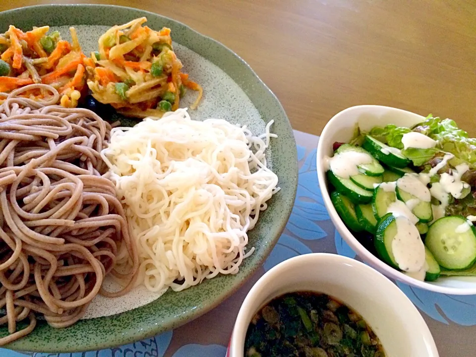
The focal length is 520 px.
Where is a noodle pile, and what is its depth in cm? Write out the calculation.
Pixel: (189, 195)
Edges: (184, 109), (193, 284)
Apparent span = √((193 − 184)² + (284 − 109)²) = 175 px
Physical span ≈ 11.3 cm
Distance from the camera = focal length × physical span ÷ apparent span = 520 × 11.3 ÷ 175 = 33.6 cm
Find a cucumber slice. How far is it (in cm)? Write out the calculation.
Pixel: (386, 239)
Edges: (386, 214), (386, 263)
Apparent span = 263 − 214 = 49 px
Physical span ≈ 2.9 cm
Distance from the camera = focal length × physical span ÷ apparent span = 520 × 2.9 ÷ 49 = 30.8 cm
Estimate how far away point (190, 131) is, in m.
0.36
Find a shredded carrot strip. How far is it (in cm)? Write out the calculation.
Pixel: (16, 48)
Edges: (12, 25), (19, 68)
Apparent span = √((19 − 12)² + (68 − 25)²) = 44 px
Physical span ≈ 3.2 cm
Distance from the camera = focal length × physical span ÷ apparent span = 520 × 3.2 ÷ 44 = 37.8 cm
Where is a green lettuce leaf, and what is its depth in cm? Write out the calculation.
Pixel: (389, 135)
Edges: (369, 132), (409, 132)
Apparent span = 409 − 369 = 40 px
Physical span ≈ 2.8 cm
Distance from the camera = focal length × physical span ÷ apparent span = 520 × 2.8 ÷ 40 = 36.4 cm
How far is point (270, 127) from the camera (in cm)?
37.4
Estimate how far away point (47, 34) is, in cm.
40.3
